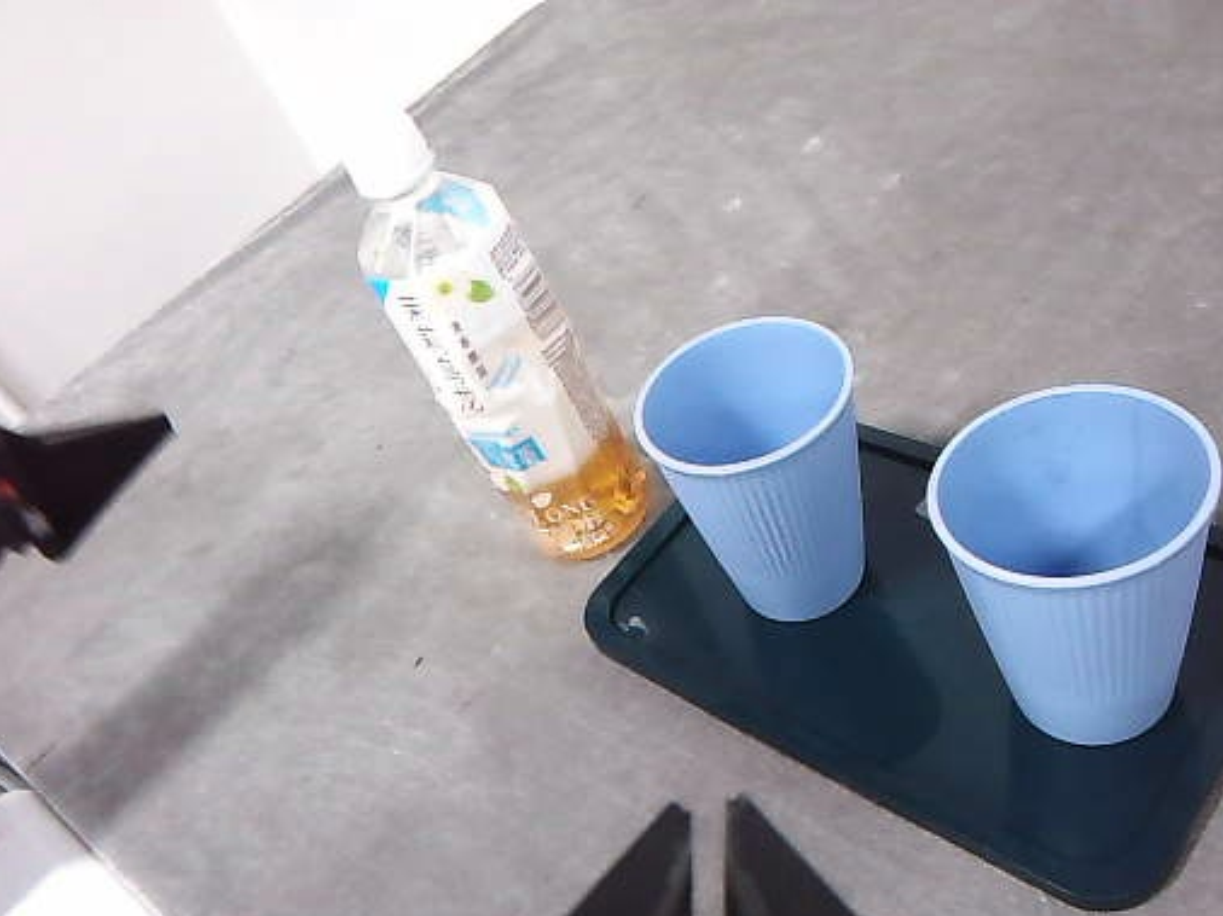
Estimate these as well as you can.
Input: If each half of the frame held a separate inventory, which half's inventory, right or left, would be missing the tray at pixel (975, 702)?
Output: Left
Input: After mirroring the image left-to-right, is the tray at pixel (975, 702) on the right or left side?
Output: Left
